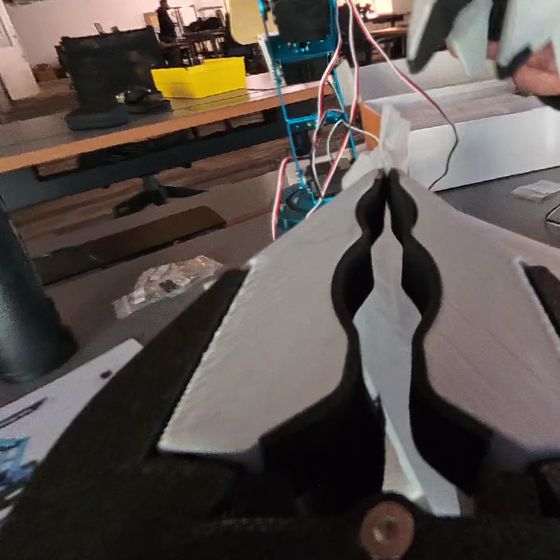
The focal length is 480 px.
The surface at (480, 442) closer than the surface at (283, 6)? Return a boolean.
True

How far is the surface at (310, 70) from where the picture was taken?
42.8 cm.

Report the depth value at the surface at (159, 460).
7.1 cm.

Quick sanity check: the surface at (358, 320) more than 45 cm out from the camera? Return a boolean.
False

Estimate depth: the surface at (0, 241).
41.2 cm.

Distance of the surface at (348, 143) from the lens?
43.0 cm.

